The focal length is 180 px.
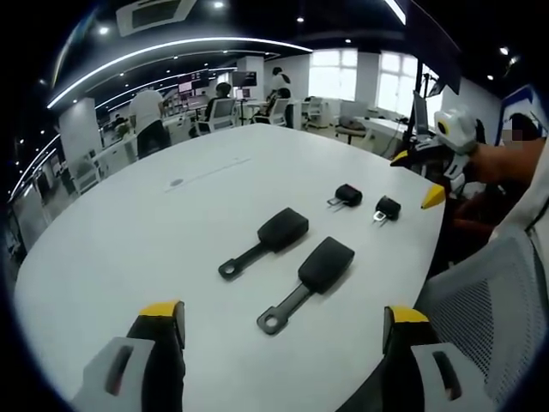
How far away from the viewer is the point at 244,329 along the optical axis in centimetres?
17.6

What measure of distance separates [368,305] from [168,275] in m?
0.279

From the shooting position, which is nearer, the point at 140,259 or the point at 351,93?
the point at 140,259

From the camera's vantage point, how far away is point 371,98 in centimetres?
320.5

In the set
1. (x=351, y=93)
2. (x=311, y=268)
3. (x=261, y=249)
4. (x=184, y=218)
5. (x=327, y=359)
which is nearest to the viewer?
(x=327, y=359)

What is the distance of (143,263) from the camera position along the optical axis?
225mm

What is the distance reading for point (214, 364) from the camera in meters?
0.138

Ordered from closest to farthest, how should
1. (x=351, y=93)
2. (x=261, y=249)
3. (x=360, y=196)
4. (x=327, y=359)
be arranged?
(x=327, y=359) → (x=261, y=249) → (x=360, y=196) → (x=351, y=93)

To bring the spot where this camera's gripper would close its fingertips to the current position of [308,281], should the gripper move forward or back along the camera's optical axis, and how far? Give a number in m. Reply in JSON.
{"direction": "forward", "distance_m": 0.099}

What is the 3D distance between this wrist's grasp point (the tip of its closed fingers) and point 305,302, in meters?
0.104

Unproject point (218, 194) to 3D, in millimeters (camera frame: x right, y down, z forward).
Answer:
(-141, -54, 382)

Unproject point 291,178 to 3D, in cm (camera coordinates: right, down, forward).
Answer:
(2.3, -10.0, 44.1)

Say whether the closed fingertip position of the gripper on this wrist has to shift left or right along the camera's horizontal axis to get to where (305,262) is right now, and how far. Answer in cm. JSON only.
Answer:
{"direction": "right", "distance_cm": 2.7}

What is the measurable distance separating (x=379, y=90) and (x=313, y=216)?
4.598 meters

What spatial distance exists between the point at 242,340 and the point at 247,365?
1.21 inches

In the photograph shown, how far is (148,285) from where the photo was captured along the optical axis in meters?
0.199

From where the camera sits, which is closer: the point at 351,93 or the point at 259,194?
the point at 259,194

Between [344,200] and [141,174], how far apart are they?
656 millimetres

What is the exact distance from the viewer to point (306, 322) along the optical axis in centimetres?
18.6

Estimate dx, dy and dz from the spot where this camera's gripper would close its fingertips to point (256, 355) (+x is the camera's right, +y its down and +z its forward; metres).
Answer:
(-0.030, 0.087, 0.037)

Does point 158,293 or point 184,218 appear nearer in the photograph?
point 158,293

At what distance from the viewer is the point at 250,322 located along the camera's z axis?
0.184 metres

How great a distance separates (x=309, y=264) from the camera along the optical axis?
22.5 centimetres

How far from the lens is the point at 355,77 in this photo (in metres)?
3.170

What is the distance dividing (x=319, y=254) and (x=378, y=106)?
4.623m

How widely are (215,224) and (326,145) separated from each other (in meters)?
0.555

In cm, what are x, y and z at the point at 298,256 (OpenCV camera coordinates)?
(2.5, 5.4, 26.1)
